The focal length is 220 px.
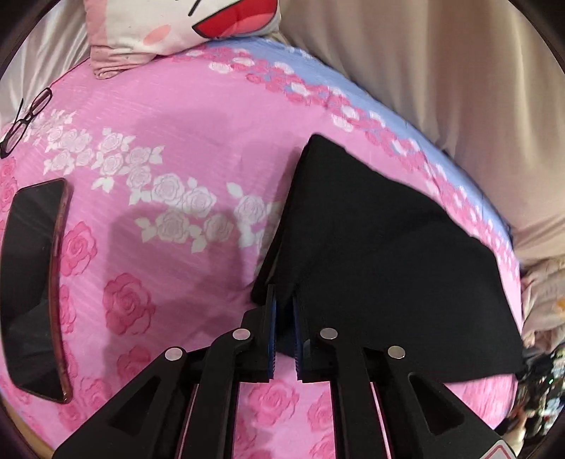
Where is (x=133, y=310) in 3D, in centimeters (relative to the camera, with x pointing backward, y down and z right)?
(-10.3, 4.4, -9.0)

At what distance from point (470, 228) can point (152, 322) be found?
0.54m

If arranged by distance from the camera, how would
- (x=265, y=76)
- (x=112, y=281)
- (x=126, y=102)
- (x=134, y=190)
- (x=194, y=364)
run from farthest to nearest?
(x=265, y=76) > (x=126, y=102) > (x=134, y=190) > (x=112, y=281) > (x=194, y=364)

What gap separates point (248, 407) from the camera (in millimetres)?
105

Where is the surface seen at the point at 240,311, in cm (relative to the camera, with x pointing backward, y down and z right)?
(-12.9, 4.6, -2.7)

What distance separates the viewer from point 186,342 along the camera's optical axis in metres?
0.11

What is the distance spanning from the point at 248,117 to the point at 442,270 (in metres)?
0.27

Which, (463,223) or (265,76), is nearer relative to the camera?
(265,76)

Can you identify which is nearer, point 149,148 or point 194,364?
point 194,364

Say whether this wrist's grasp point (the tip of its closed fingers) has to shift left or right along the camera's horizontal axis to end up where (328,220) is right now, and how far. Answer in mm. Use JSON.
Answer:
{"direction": "right", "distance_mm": 32}

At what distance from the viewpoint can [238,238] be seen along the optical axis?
5.89 inches

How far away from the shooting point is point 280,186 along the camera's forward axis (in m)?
0.18

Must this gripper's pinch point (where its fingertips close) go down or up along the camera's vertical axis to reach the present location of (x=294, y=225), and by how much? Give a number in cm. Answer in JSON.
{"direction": "up", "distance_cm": 4.2}

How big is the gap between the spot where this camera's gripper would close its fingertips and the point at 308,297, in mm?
18

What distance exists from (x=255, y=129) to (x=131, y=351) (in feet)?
0.71

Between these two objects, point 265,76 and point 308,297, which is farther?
point 265,76

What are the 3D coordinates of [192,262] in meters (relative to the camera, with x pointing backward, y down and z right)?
(-0.130, 0.016, -0.058)

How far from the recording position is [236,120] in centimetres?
19.9

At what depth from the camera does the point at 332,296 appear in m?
0.14

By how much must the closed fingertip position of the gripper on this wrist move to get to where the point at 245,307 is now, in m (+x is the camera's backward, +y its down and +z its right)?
(-0.001, 0.009, -0.024)

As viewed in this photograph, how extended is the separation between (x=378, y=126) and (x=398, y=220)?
229 mm

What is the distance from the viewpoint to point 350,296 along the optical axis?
0.15 metres

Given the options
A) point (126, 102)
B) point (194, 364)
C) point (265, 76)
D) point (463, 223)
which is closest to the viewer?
point (194, 364)

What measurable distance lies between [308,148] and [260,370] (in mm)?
165

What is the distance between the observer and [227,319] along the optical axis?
0.12m

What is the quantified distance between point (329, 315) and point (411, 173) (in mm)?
284

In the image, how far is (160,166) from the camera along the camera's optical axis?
5.83 inches
